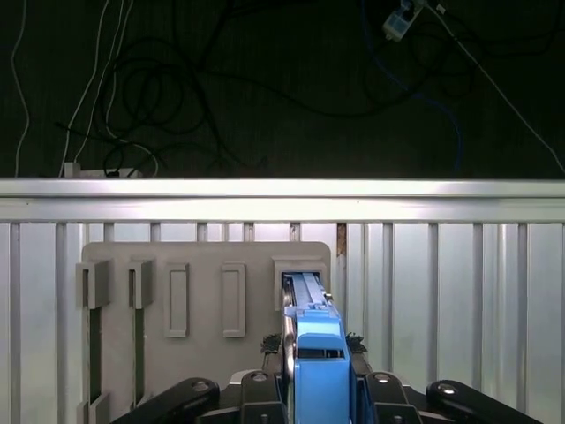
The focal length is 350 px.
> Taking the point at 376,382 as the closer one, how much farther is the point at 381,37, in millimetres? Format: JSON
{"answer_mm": 1028}
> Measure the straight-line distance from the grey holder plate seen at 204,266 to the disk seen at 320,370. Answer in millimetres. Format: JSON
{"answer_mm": 178}
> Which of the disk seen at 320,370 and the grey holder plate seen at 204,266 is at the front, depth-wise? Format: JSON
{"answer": "disk"}
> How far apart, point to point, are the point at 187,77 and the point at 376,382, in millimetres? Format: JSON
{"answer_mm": 1190}
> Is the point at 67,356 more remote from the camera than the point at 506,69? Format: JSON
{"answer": false}
